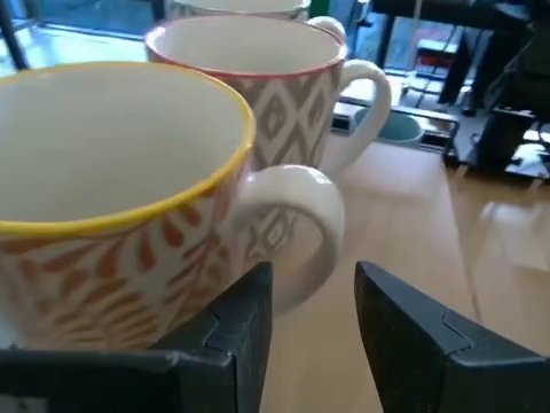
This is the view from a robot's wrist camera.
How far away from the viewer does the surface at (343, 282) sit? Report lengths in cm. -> 19.4 centimeters.
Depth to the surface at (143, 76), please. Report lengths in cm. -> 12.2 centimeters.
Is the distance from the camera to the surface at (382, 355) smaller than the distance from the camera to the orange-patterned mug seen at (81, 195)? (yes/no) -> Yes.
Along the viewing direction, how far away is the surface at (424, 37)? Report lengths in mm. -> 2658 millimeters.
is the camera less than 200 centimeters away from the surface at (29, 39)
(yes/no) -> No.
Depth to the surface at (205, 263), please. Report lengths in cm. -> 9.1 centimeters.
